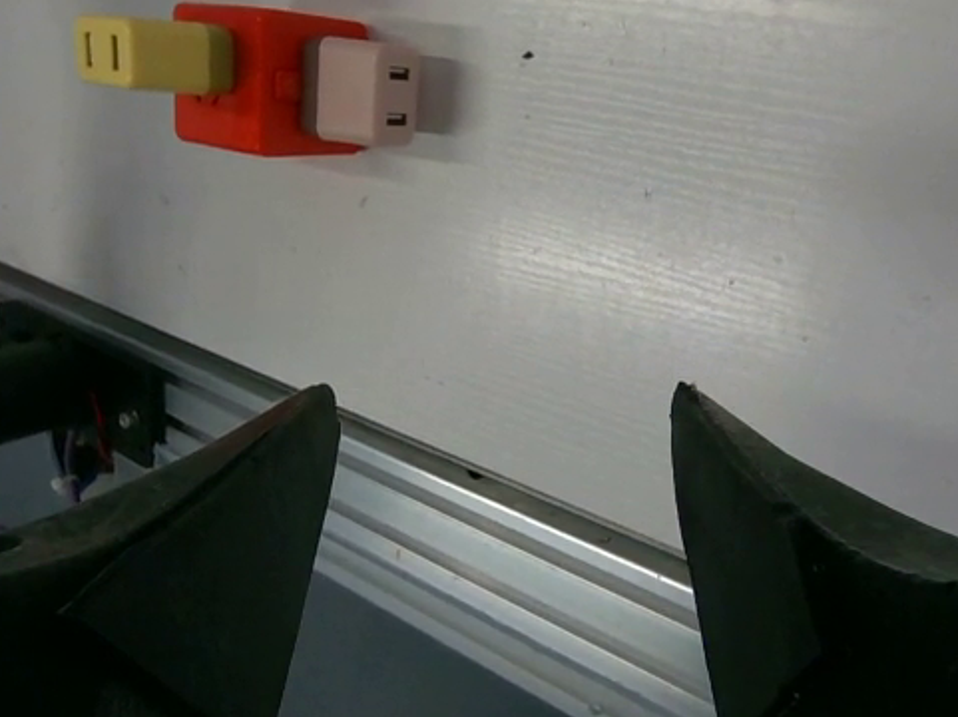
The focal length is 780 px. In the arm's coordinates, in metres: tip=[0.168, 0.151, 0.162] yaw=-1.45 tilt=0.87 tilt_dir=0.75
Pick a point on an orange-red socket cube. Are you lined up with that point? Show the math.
Orange-red socket cube: pixel (253, 120)
Going straight down, the gripper lands at: (769, 284)
Gap right in the image ~ -0.191 m
Gap up in the image ~ 0.058 m
Image right, in the arm's axes = (cos(yaw), sin(yaw)) = (cos(-1.45), sin(-1.45)) = (0.121, -0.993)
Image up, in the arm's axes = (-sin(yaw), cos(yaw)) = (0.993, 0.121)
Move = gap right * image right + gap up * image up = -0.191 * (0.121, -0.993) + 0.058 * (0.993, 0.121) = (0.034, 0.197) m
Target = tip + move = (0.168, 0.151) + (0.034, 0.197) = (0.202, 0.348) m
Distance to move = sqrt(0.034**2 + 0.197**2) = 0.200 m
Lined up (within 0.02 m)? 0.200 >= 0.02, so no
